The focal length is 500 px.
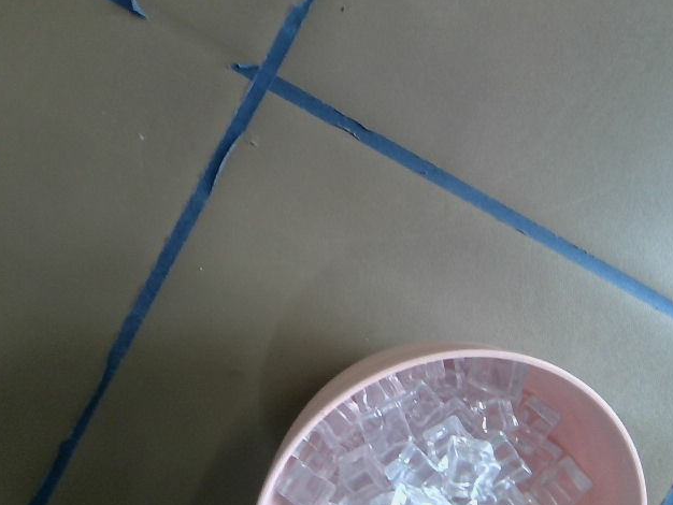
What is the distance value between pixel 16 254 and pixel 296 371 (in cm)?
18.2

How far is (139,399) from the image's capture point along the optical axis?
1.027ft

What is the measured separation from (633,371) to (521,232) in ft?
0.44

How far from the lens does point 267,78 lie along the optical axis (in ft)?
0.97

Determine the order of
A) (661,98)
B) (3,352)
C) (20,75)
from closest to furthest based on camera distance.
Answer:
(20,75)
(3,352)
(661,98)

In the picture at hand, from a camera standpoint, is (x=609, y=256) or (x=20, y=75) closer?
(x=20, y=75)

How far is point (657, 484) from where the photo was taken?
37.0 centimetres

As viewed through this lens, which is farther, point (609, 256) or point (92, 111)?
point (609, 256)

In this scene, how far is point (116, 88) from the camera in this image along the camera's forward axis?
11.27 inches

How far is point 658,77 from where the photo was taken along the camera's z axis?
325 mm

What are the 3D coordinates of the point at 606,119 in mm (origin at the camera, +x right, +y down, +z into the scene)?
(177, -87, 325)

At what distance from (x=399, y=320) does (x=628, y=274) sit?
0.16 m

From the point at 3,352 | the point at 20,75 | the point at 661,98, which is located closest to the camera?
the point at 20,75

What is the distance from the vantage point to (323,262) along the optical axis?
31.5cm

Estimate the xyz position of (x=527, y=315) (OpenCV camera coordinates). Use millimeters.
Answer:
(129, 43, 338)

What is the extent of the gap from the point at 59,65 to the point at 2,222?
97 millimetres

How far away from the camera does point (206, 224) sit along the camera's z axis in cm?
30.3

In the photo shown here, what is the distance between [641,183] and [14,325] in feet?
1.35

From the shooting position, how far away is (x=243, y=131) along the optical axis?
0.977 ft

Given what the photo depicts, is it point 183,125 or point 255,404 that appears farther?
point 255,404

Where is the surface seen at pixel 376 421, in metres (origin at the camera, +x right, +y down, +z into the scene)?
(0.022, 0.094, 0.275)

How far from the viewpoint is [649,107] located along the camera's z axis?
0.33 m

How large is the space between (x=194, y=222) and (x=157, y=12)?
12.2 centimetres
